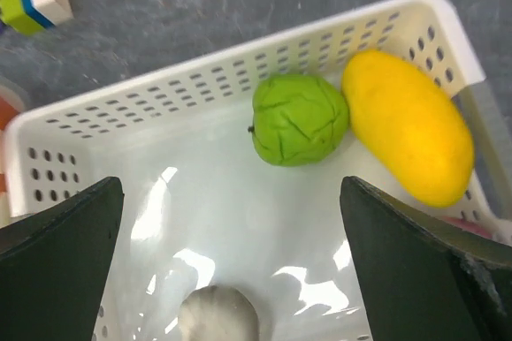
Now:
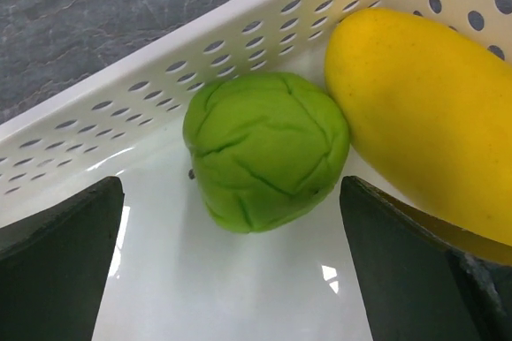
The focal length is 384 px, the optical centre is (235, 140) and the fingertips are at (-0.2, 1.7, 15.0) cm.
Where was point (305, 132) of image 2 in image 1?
[323, 106]
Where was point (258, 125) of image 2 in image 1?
[298, 97]
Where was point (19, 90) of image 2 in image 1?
[148, 65]
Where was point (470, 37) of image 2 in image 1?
[426, 73]
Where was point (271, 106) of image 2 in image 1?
[306, 89]
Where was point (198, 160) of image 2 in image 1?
[260, 113]
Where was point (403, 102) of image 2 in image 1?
[378, 98]
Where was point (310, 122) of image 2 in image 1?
[327, 102]
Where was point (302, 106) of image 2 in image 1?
[324, 93]
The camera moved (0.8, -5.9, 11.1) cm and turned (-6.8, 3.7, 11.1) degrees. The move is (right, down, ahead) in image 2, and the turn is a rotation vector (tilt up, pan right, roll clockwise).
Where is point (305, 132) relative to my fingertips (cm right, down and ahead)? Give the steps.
Same point in image 1: (323, 106)
Lens distortion: small
With the camera's turn undone = (323, 106) rotated by (6.8, -3.7, -11.1) degrees = (286, 46)
Shift in y = 46 − 132 = -86 px
Pixels from centre = 46 − 140 = -94 px
Depth = (focal length × move down − pixels from centre × move ahead) ÷ shift = (384 × (-5.9) − (-94) × 11.1) ÷ (-86) = (-2265.6 − (-1043.4)) ÷ (-86) = -1222.2 ÷ (-86) = 14.2 cm
Right of the camera = (x − centre x) × depth ÷ focal length = (305 − 235) × 14.2 ÷ 384 = 2.6 cm
Down from the camera = (y − centre y) × depth ÷ focal length = (132 − 140) × 14.2 ÷ 384 = -0.3 cm
Offset = (right, down, depth) − fingertips = (2.6, -0.3, 14.2) − (-0.2, 1.7, 15.0) = (2.8, -2.0, -0.8) cm
Between the fingers? maybe
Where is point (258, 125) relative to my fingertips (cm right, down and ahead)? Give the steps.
Same point in image 1: (298, 97)
Lens distortion: small
With the camera's turn undone = (298, 97) rotated by (6.8, -3.7, -11.1) degrees = (260, 42)
Shift in y = 42 − 125 = -83 px
Pixels from centre = 42 − 140 = -98 px
Depth = (focal length × move down − pixels from centre × move ahead) ÷ shift = (384 × (-5.9) − (-98) × 11.1) ÷ (-83) = (-2265.6 − (-1087.8)) ÷ (-83) = -1177.8 ÷ (-83) = 14.2 cm
Right of the camera = (x − centre x) × depth ÷ focal length = (258 − 235) × 14.2 ÷ 384 = 0.9 cm
Down from the camera = (y − centre y) × depth ÷ focal length = (125 − 140) × 14.2 ÷ 384 = -0.6 cm
Offset = (right, down, depth) − fingertips = (0.9, -0.6, 14.2) − (-0.2, 1.7, 15.0) = (1.1, -2.3, -0.8) cm
Between the fingers? no
